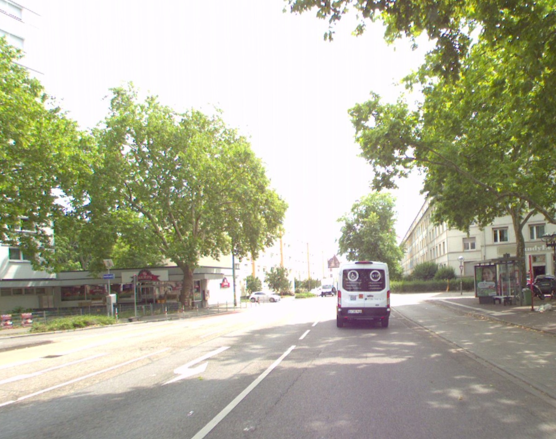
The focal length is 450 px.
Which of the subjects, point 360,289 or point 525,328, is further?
point 360,289

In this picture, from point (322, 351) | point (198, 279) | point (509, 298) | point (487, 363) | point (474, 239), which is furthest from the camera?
point (474, 239)

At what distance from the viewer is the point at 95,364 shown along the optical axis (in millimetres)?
10796

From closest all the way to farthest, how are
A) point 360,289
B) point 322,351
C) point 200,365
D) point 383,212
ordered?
point 200,365 < point 322,351 < point 360,289 < point 383,212

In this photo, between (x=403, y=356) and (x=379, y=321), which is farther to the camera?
(x=379, y=321)

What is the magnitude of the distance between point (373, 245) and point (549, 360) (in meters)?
64.6

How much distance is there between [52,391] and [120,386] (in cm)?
105

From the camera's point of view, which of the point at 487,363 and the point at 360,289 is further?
the point at 360,289

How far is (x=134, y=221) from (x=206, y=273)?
14.6m

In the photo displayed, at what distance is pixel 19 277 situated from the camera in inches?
1713

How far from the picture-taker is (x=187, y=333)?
55.3 ft

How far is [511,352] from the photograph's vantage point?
8.93 meters

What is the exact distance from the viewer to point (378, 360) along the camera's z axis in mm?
8902

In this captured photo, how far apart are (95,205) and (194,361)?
33.8 m

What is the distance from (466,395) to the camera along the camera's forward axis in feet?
19.0

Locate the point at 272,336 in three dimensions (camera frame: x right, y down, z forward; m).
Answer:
(-0.11, 3.71, 14.13)

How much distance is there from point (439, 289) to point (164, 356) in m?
43.0

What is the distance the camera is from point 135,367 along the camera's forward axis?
31.6 ft

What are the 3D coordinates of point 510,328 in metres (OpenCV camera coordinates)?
(7.52, 3.42, 13.25)

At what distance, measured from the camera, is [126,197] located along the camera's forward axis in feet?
149

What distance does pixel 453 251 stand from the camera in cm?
5489

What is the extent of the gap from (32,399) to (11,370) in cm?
456

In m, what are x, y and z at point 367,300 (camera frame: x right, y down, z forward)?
(3.24, 2.83, 15.49)
